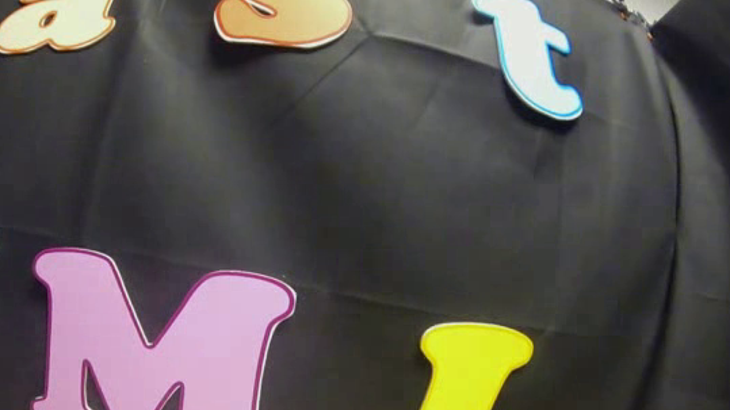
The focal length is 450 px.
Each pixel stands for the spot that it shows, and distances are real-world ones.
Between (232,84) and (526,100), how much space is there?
418 millimetres

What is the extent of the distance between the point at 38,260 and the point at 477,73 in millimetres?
677

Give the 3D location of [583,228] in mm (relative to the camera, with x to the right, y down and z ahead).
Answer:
(322, 23, 580)

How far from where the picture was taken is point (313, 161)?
0.530 metres

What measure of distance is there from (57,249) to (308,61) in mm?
436

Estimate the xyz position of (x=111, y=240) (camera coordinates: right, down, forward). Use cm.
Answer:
(-30.7, 4.2, 46.8)

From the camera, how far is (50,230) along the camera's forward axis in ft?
1.492

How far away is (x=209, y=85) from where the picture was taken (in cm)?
53.6

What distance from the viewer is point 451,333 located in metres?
0.512

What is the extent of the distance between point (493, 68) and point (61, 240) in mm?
666

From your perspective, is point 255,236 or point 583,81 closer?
point 255,236

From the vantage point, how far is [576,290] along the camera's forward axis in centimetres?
55.9

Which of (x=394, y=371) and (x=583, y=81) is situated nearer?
(x=394, y=371)

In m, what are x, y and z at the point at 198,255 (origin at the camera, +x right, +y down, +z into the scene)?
(-0.195, 0.065, 0.483)

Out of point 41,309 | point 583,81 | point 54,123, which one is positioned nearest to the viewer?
point 41,309

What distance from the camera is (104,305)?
1.477 feet

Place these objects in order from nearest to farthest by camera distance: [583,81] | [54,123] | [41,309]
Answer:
[41,309] → [54,123] → [583,81]

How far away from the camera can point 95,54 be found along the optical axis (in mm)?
517

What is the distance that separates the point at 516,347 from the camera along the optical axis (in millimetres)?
525

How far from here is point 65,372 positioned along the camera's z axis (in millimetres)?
427

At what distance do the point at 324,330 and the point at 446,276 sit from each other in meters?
0.167

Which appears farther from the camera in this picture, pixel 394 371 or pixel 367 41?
pixel 367 41

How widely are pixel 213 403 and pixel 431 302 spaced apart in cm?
30.4
